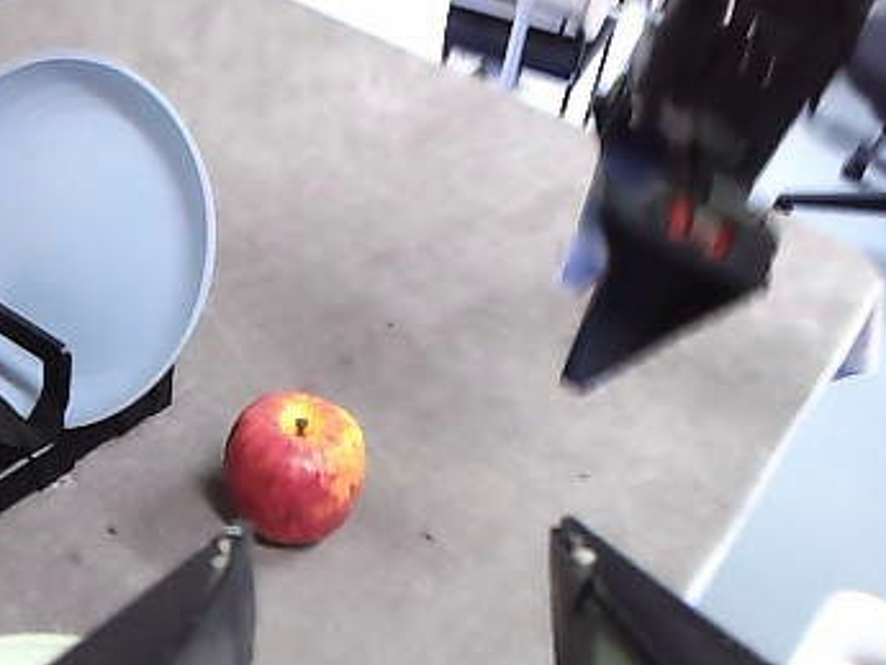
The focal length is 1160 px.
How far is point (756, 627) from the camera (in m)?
1.616
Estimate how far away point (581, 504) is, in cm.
65.8
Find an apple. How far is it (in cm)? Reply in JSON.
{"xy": [296, 463], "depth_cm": 56.9}
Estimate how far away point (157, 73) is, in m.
0.973
